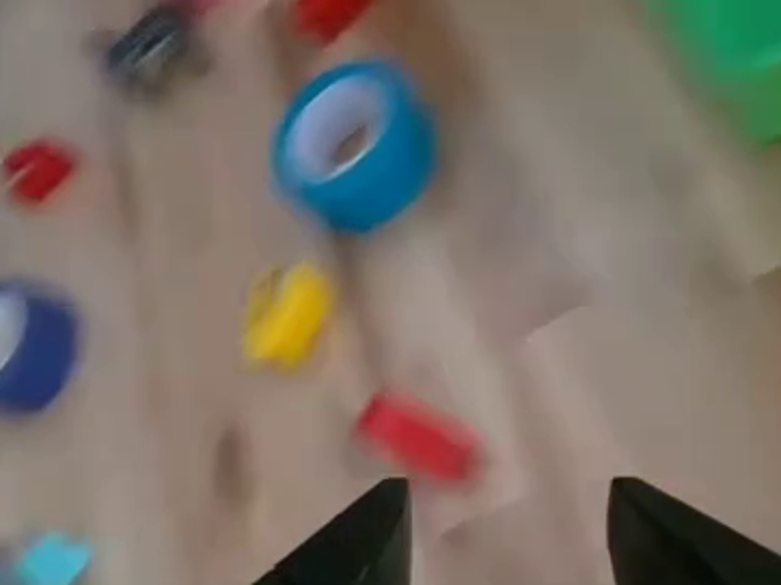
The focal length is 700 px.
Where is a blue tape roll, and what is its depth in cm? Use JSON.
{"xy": [357, 104], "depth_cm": 27.5}
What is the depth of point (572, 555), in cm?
20.9
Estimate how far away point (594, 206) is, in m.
0.239
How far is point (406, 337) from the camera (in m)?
0.256
